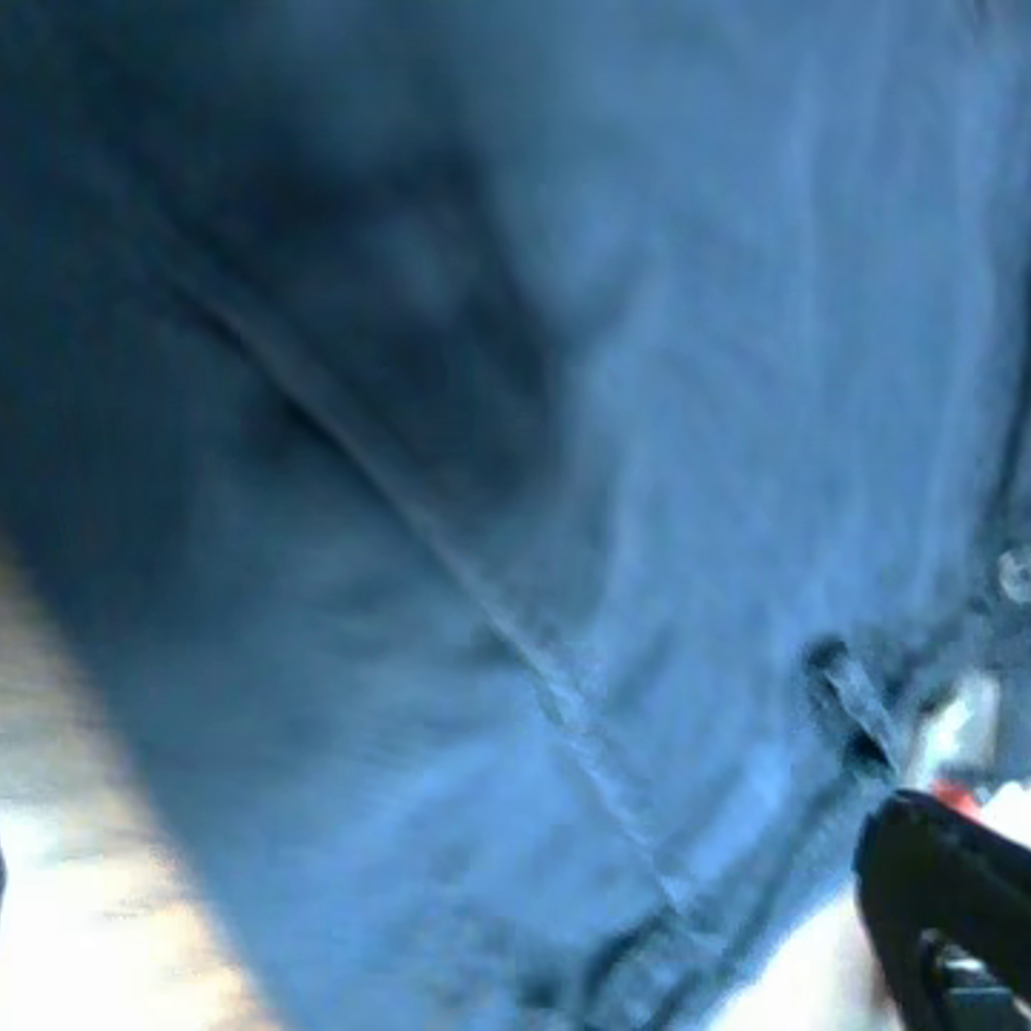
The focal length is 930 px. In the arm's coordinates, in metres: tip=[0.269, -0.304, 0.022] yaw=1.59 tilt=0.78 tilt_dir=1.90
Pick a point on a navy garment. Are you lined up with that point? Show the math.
Navy garment: at (542, 362)
Going straight down, the gripper lands at: (244, 732)
Gap right in the picture ≈ 0.054 m
Gap up in the picture ≈ 0.045 m
Picture right, in the arm's axes = (cos(yaw), sin(yaw)) = (cos(1.59), sin(1.59)) = (-0.019, 1.000)
Picture up, in the arm's axes = (-sin(yaw), cos(yaw)) = (-1.000, -0.019)
Move = gap right · picture right + gap up · picture up = 0.054 · (-0.019, 1.000) + 0.045 · (-1.000, -0.019) = (-0.046, 0.053) m
Goal = tip + move = (0.269, -0.304) + (-0.046, 0.053) = (0.223, -0.251) m
Length of the move = √((-0.046)² + 0.053²) = 0.070 m
Lined up (within 0.02 m)? 0.070 ≥ 0.02, so no
